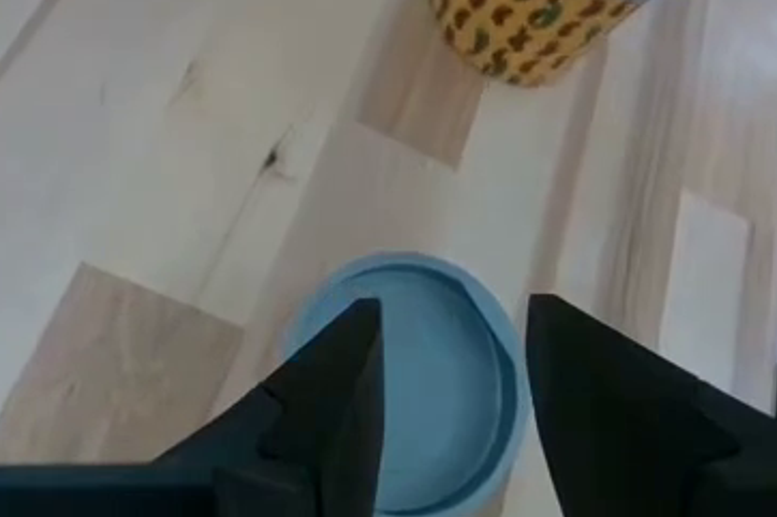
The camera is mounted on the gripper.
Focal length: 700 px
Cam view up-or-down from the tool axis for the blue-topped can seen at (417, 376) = down
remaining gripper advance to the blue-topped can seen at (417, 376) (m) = 0.055
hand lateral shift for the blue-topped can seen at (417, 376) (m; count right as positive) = -0.004
